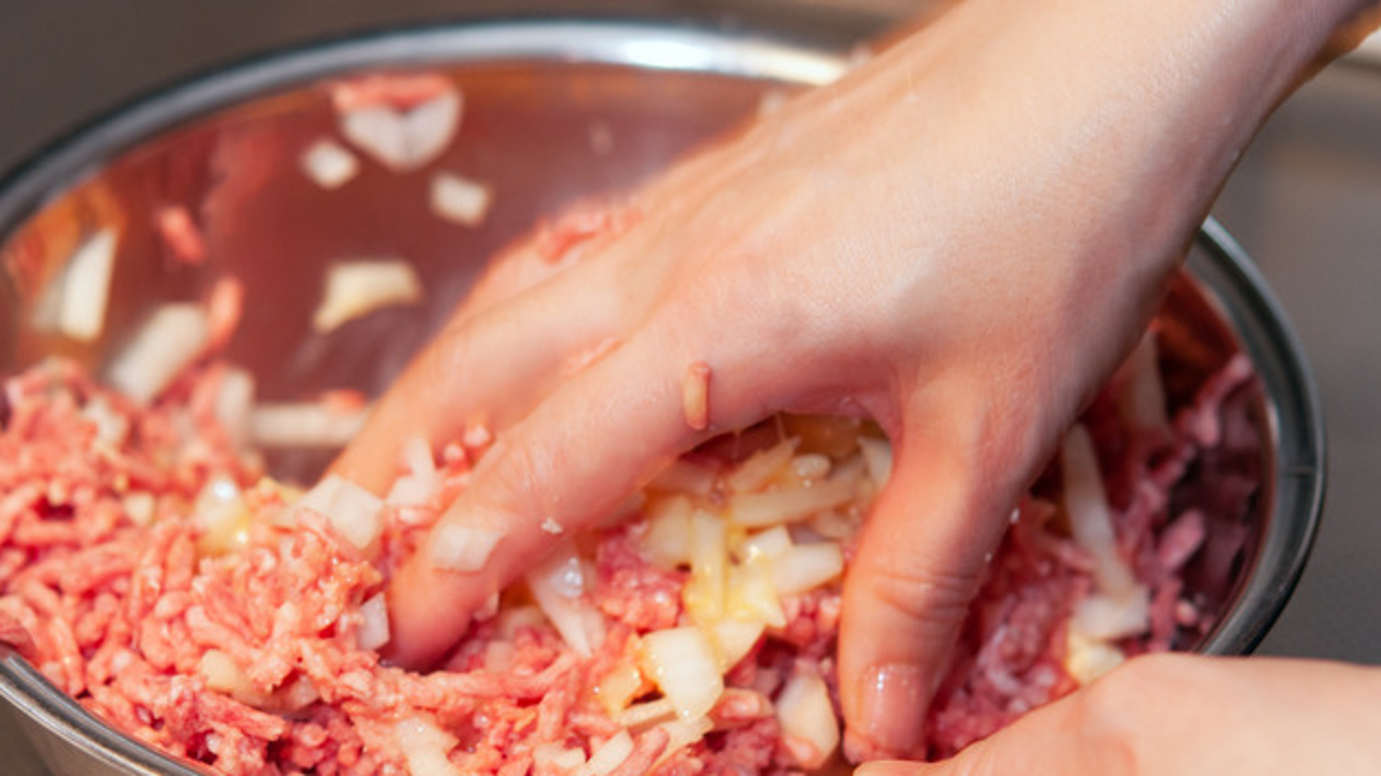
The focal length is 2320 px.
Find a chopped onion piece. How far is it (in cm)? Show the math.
Location: (1092, 511)
Edges: (1068, 430), (1116, 595)
Apparent span = sqrt((1116 - 1068)^2 + (595 - 430)^2) = 172 px
Real span: about 3.1 cm
Depth = focal length * real span / apparent span = 2320 * 3.1 / 172 = 41.8 cm
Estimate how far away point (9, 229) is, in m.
0.432
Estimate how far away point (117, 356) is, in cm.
47.1
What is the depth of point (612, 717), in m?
0.381
